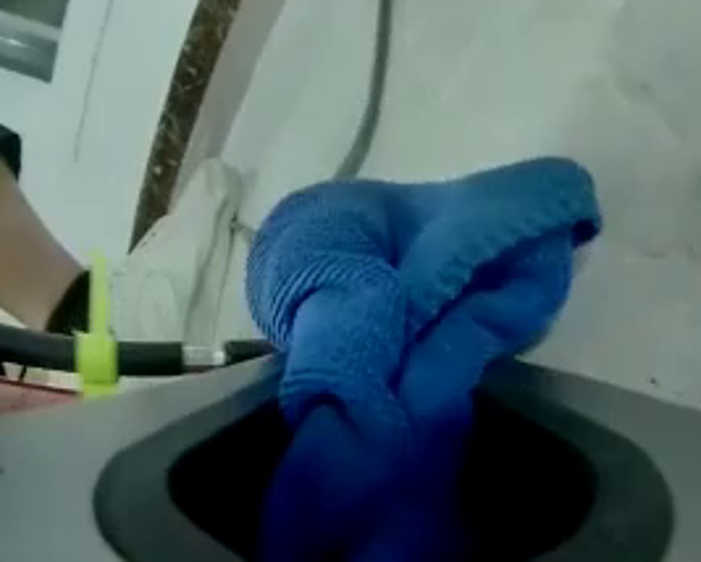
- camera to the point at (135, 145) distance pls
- 95.5 cm
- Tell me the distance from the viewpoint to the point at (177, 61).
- 81.9 cm
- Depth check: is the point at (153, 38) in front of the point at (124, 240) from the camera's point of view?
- yep
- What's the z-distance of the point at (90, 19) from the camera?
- 71.4 cm
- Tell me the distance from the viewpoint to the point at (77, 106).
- 85.7 cm
